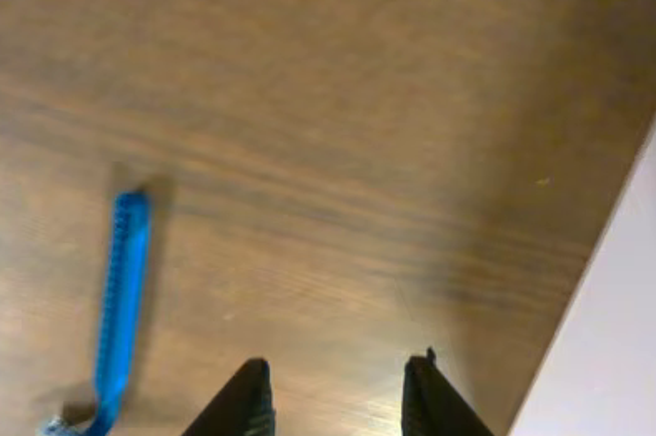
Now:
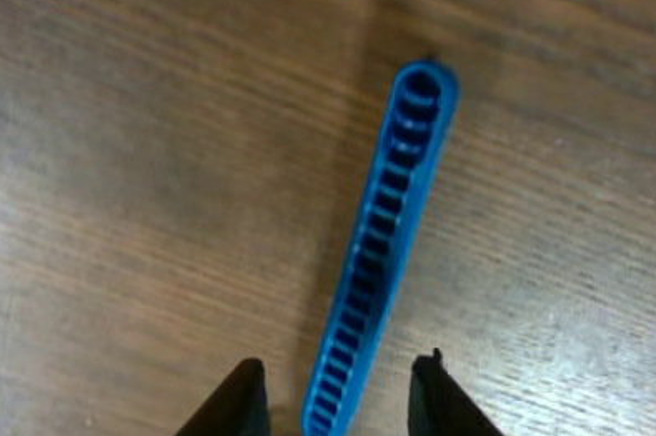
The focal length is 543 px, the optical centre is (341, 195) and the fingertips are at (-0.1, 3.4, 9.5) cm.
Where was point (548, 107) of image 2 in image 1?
[202, 209]
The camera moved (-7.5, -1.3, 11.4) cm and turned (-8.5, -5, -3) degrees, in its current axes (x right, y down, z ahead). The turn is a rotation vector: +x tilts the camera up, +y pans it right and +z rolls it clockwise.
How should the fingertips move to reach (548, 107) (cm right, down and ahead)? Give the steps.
In image 1: (202, 209)
Lens distortion: small
With the camera's turn undone = (202, 209) rotated by (8.5, 5, 3) degrees = (252, 123)
Disparity in x = 252 - 548 = -296 px
Pixels from centre = 252 - 341 = -89 px
Depth = (focal length · move right - pixels from centre · move ahead) / disparity = (543 · (-7.5) - (-89) · 11.4) / (-296) = (-4072.5 - (-1014.6)) / (-296) = -3057.9 / (-296) = 10.3 cm
Right of the camera = (x - centre x) · depth / focal length = (548 - 341) · 10.3 / 543 = 3.9 cm
Down from the camera = (y - centre y) · depth / focal length = (107 - 195) · 10.3 / 543 = -1.7 cm
Offset = (right, down, depth) - fingertips = (3.9, -1.7, 10.3) - (-0.1, 3.4, 9.5) = (4.0, -5.1, 0.8) cm
Is that point where the fingertips would close? no
